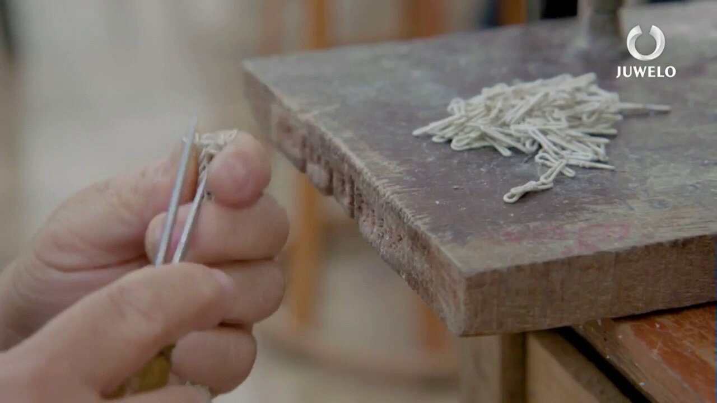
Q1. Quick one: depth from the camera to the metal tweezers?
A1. approximately 43.2 centimeters

